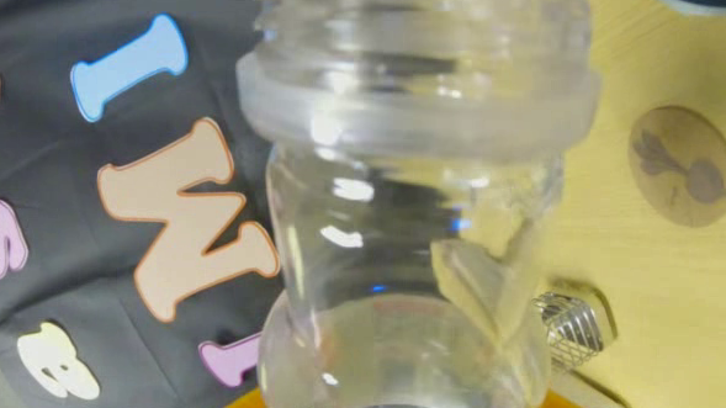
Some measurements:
Q1. So how far is the round brown coaster seen at (683, 167) from the surface at (178, 322)?
A1. Around 864 mm.

Q2. distance camera the surface at (628, 326)
A2. Around 320 mm.

Q3. How far away does the surface at (635, 220) sit from the point where this was shot?
A3. Around 265 mm.

Q4. I want to know how far the round brown coaster seen at (683, 167) is from the camera.
A4. Around 198 mm.

Q5. What is the Euclidean distance between the surface at (244, 205) and the surface at (635, 220)?
A5. Around 653 mm.

Q6. Where along the depth axis is the surface at (180, 179), counting from the camera?
A6. Around 751 mm.

Q7. distance from camera to the surface at (244, 205)?
A7. Around 749 mm.

